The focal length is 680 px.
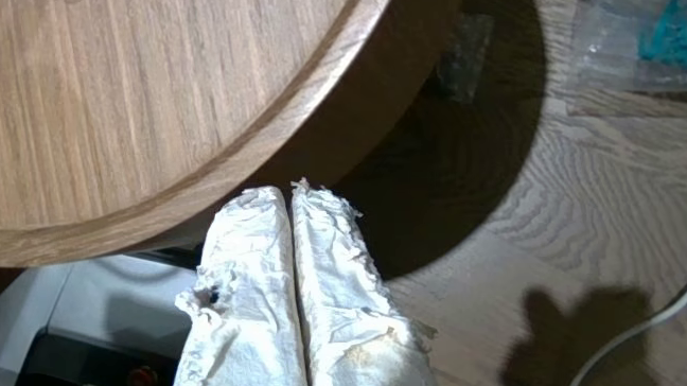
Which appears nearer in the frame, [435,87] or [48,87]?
[48,87]

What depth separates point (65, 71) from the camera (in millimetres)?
299

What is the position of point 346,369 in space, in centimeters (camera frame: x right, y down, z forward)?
(0.0, 2.1, 8.1)

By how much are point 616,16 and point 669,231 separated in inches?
10.22

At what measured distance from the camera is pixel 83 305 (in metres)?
0.661

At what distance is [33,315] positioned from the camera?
2.189 ft

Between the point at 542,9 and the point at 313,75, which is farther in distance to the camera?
the point at 542,9

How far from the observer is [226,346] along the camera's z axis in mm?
82

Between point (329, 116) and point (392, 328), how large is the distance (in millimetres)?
202

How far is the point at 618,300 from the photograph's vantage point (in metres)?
0.802

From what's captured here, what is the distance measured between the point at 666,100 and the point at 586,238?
0.163 metres

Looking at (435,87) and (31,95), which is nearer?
(31,95)

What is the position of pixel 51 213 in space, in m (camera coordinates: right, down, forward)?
(-0.134, 0.009, 0.300)

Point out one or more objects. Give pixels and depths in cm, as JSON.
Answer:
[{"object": "wooden floor", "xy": [659, 374], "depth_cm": 79.5}]

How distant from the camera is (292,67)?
27.1 centimetres

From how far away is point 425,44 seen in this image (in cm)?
35.0

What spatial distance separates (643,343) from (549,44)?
34.3cm

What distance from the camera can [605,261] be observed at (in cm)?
80.5
